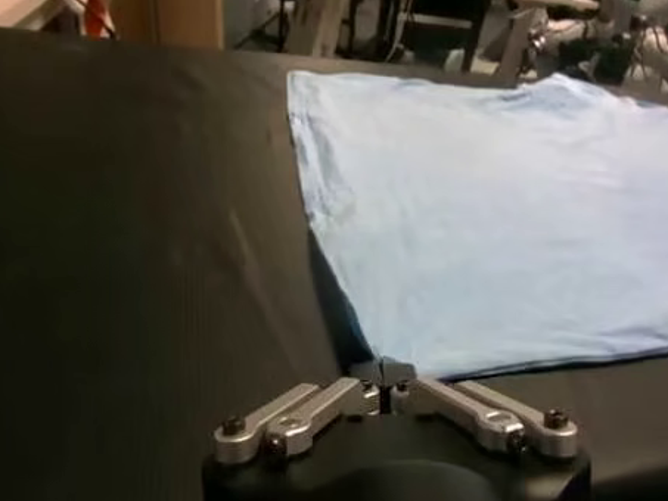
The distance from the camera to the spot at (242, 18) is 3741 millimeters.
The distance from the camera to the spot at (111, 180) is 346 millimeters.
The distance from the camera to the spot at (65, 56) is 514 millimeters.
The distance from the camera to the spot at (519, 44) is 1740 millimeters.
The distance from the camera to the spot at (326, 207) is 343 millimeters.
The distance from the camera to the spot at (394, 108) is 493 millimeters.
